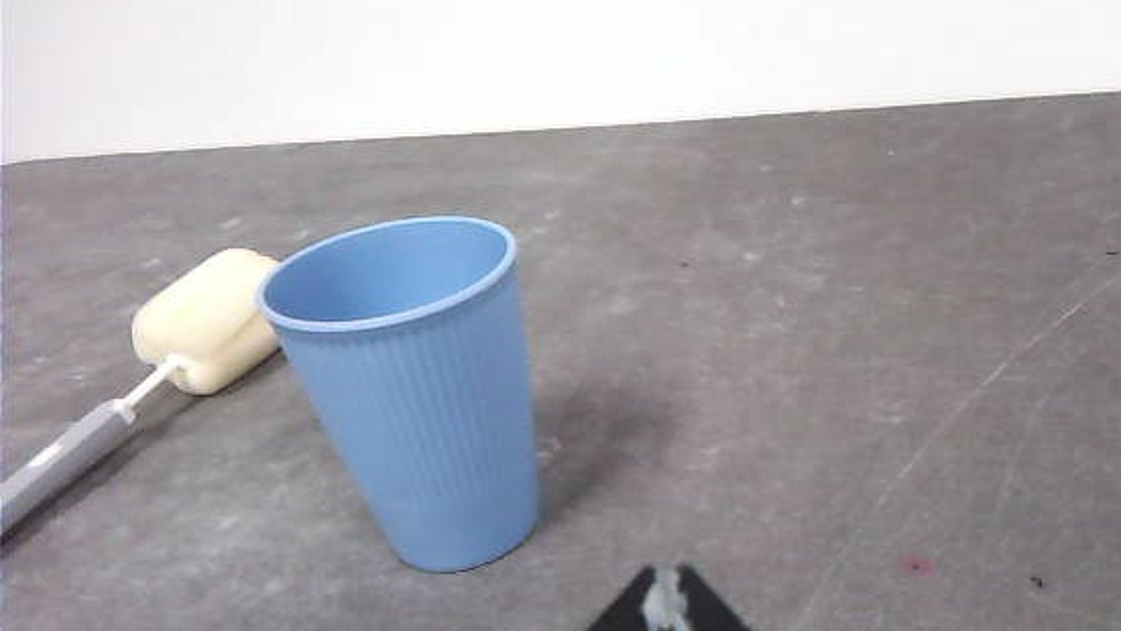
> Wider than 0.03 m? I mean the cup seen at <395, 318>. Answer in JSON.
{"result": true}
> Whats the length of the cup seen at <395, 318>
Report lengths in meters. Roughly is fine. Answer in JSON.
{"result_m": 0.12}
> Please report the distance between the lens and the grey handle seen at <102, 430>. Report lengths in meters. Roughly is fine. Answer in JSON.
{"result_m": 0.41}
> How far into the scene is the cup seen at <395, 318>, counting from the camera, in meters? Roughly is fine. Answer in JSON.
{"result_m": 0.26}
